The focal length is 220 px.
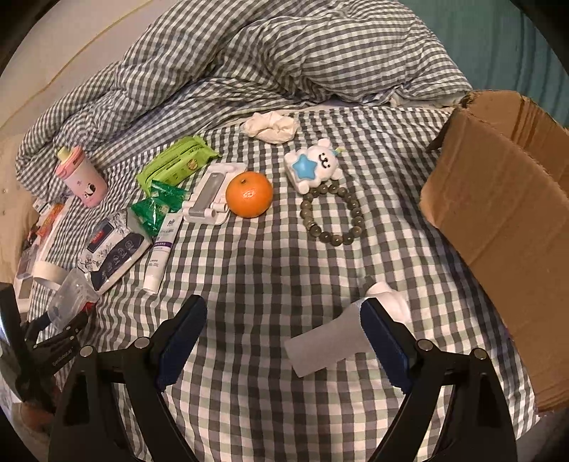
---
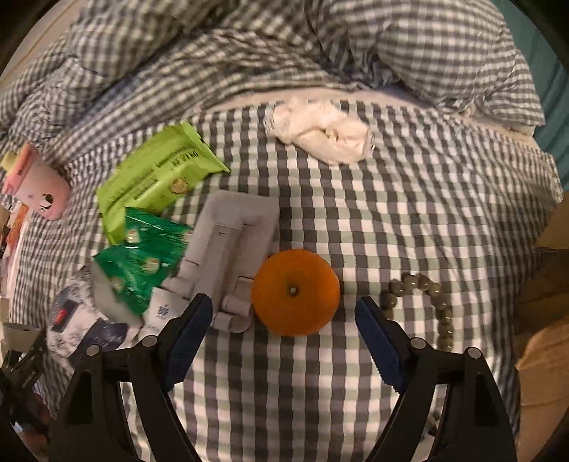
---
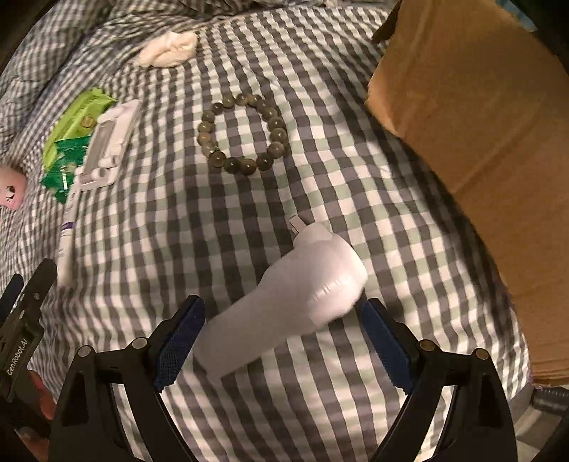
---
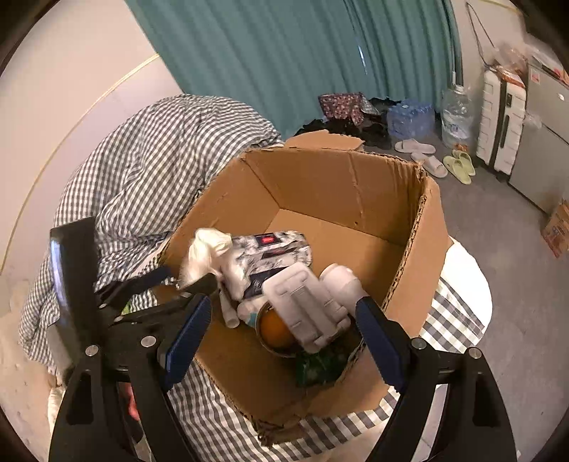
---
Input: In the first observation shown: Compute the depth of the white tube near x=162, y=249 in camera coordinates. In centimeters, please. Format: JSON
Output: {"result_cm": 23.5}
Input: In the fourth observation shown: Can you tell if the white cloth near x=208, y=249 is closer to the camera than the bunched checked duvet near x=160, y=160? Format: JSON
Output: {"result": true}
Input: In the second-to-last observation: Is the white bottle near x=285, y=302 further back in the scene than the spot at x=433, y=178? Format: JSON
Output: {"result": false}
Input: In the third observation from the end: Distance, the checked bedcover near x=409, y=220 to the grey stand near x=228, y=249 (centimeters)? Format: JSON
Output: {"result_cm": 14.6}
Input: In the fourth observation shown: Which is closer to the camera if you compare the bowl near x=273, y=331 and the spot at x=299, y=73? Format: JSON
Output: {"result": "bowl near x=273, y=331"}
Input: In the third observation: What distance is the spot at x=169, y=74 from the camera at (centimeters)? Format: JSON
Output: {"result_cm": 17.9}
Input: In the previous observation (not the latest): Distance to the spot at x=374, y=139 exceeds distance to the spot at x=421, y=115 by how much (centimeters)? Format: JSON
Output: {"result_cm": 5.4}
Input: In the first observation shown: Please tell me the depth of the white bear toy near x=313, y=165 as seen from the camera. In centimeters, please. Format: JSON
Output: {"result_cm": 23.5}
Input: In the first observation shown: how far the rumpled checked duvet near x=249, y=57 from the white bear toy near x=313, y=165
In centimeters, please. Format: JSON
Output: {"result_cm": 29.3}
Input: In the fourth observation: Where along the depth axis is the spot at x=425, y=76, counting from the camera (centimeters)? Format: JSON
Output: {"result_cm": 113.7}
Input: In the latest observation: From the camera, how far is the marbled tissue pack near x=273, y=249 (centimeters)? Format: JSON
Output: {"result_cm": 28.5}
